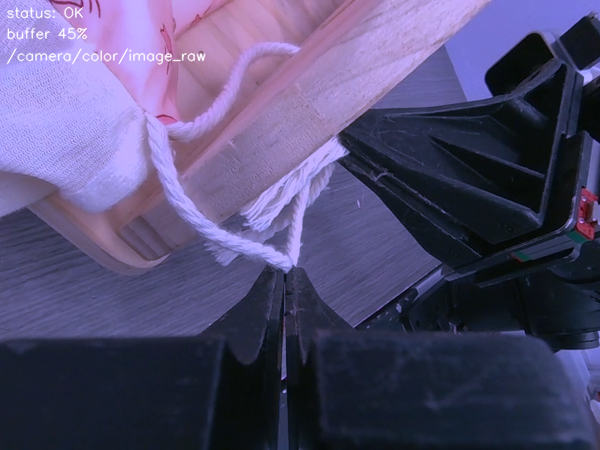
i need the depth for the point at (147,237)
5.1 inches
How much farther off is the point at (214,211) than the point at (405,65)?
0.9 inches
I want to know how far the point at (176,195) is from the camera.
4.1 inches
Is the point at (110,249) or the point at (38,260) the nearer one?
the point at (110,249)
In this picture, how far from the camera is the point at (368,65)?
3.4 inches
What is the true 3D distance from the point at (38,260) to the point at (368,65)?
7.8 inches
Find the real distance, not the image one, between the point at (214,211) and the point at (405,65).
2.3 inches
